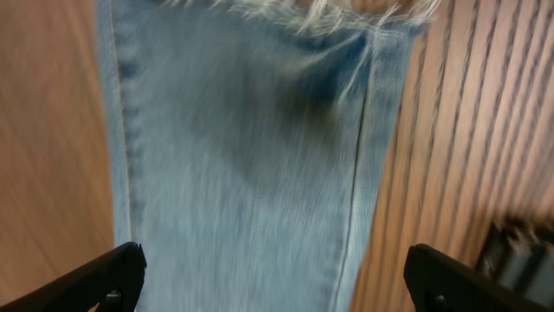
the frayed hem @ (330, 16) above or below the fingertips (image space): above
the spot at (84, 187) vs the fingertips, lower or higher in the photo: higher
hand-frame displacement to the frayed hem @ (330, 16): right by 2.1 cm, up by 7.5 cm, forward by 4.8 cm
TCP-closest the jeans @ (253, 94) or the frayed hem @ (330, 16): the jeans
